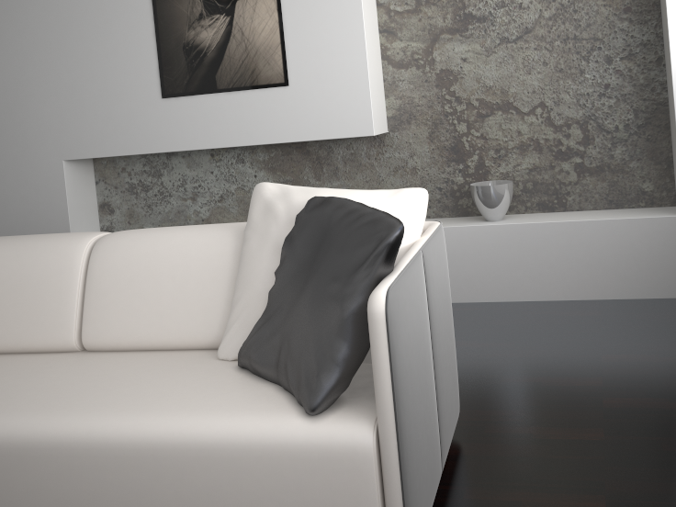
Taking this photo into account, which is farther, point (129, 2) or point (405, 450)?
point (129, 2)

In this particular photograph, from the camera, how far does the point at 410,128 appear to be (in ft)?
14.1

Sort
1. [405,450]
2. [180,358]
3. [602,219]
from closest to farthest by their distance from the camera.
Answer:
[405,450], [180,358], [602,219]

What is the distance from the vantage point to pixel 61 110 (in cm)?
461

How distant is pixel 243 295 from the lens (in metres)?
2.36

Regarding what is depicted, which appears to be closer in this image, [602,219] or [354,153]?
[602,219]

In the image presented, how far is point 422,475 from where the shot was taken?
1.95 m

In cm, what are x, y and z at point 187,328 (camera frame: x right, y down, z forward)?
(-44, 22, 248)

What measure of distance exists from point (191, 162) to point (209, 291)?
2402 mm

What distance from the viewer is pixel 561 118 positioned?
4.05 metres

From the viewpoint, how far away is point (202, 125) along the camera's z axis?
436 centimetres

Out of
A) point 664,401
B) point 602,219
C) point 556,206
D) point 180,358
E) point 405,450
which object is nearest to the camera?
point 405,450

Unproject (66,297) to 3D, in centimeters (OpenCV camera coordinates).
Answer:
(-84, 13, 261)

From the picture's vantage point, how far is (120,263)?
8.46 ft

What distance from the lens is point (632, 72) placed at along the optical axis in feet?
12.8

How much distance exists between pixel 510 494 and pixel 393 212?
2.61ft

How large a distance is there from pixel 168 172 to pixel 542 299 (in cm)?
226

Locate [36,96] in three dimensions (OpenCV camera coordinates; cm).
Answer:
(-174, -90, 464)

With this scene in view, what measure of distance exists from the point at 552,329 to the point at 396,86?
1.54 metres

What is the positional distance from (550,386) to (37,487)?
1.70 meters

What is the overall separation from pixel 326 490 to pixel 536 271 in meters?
2.40

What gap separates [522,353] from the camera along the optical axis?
3288 millimetres
